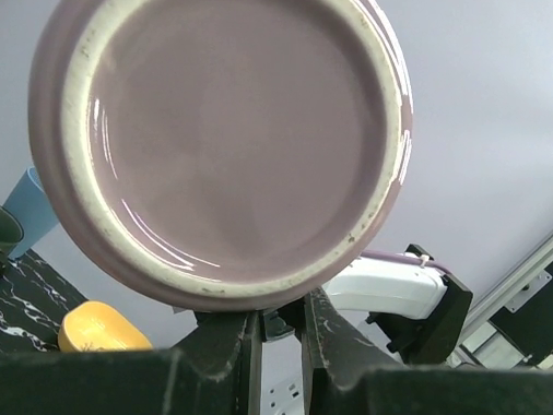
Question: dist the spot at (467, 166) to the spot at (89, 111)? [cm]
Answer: 80 centimeters

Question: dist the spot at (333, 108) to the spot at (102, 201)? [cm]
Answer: 5 centimeters

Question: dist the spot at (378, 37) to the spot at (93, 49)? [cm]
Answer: 6 centimeters

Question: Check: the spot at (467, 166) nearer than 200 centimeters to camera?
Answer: Yes

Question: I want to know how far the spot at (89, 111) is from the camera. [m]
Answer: 0.08 meters

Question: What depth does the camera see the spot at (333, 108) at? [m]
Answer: 0.09 meters

